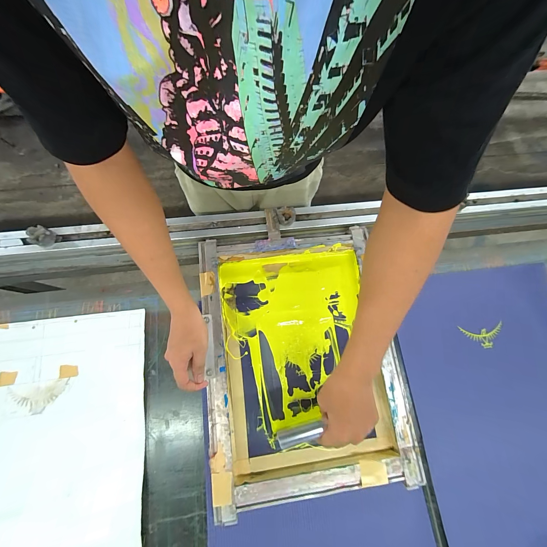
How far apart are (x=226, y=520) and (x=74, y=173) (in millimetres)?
570

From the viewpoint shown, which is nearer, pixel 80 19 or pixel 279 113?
pixel 80 19

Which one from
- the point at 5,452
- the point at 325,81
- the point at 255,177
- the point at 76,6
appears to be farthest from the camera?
the point at 5,452

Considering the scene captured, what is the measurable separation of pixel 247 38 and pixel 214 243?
369 mm

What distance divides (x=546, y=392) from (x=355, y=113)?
2.135 ft

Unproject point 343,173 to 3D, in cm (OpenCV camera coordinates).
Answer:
(46.7, -66.6, 160.8)

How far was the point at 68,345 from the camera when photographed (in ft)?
1.581

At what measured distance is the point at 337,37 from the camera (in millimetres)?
187

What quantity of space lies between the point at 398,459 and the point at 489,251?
0.518 meters

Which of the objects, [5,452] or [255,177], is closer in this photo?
[255,177]

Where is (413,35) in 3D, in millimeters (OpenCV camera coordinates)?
(102, -174, 177)

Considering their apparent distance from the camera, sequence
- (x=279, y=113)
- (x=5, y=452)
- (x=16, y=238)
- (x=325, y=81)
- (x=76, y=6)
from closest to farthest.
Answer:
(x=76, y=6) → (x=325, y=81) → (x=279, y=113) → (x=5, y=452) → (x=16, y=238)

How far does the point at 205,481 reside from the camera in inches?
17.38

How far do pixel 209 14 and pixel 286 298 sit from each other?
1.426 ft

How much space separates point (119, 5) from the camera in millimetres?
165

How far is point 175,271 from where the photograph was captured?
0.380m

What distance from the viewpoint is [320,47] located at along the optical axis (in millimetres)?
190

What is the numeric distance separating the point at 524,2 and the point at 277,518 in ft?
2.371

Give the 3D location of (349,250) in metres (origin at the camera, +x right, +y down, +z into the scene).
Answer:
(0.170, -0.051, 0.543)

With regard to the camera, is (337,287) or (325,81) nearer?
(325,81)

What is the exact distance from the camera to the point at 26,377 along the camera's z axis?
468 millimetres

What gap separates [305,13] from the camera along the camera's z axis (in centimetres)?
16.8

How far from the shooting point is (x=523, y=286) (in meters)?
0.550
